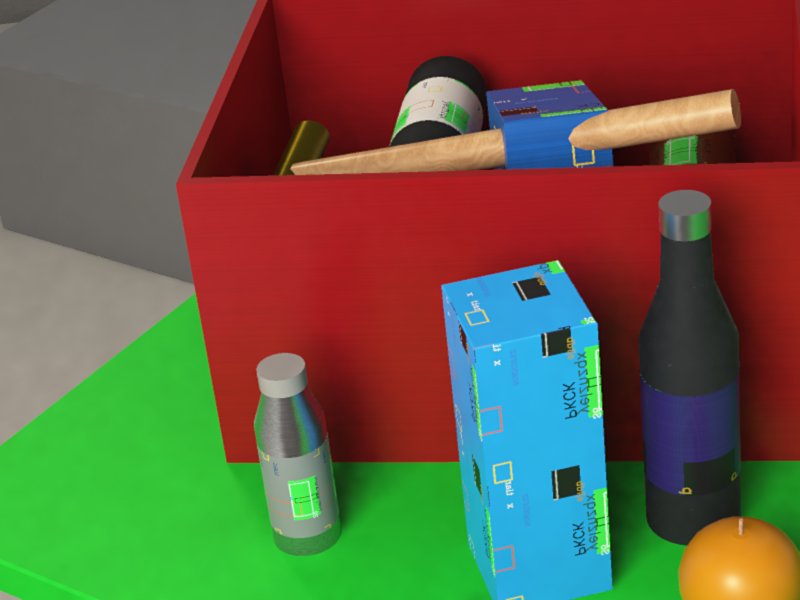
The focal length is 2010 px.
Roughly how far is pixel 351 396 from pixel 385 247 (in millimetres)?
121

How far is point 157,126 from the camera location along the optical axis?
2.84 metres

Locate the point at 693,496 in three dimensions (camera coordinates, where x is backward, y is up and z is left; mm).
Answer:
(-1236, -121, -181)

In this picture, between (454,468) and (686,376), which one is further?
(454,468)

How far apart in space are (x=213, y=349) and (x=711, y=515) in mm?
343

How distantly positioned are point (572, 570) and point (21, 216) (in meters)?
2.06

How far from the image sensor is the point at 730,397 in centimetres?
120.8

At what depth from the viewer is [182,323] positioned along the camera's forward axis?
153.8cm

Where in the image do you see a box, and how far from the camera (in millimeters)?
[530,433], 1154 millimeters

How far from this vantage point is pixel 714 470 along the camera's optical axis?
122.8 centimetres

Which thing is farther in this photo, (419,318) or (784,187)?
(419,318)

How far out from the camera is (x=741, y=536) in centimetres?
115.6

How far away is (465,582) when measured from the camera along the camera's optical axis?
4.100 feet

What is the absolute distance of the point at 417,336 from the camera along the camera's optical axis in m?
1.30

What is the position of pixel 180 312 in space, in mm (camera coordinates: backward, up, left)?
(-1551, -10, 170)

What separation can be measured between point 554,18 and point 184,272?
1553 millimetres

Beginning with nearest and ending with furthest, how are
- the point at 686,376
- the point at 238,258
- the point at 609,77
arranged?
1. the point at 686,376
2. the point at 238,258
3. the point at 609,77

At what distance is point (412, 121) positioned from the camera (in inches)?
54.69
